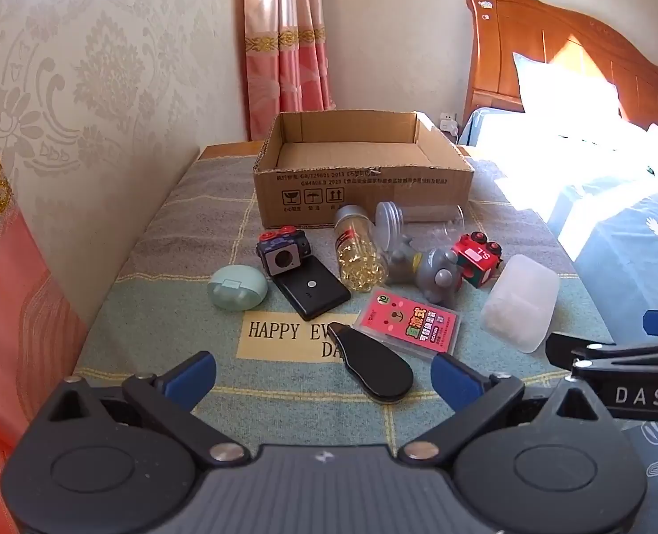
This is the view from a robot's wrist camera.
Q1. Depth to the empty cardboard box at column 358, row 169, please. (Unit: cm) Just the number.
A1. 34

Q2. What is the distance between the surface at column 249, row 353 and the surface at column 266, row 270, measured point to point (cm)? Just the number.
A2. 9

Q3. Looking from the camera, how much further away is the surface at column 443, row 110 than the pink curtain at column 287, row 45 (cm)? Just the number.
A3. 65

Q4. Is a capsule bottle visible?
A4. Yep

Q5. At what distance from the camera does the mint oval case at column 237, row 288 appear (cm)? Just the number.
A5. 30

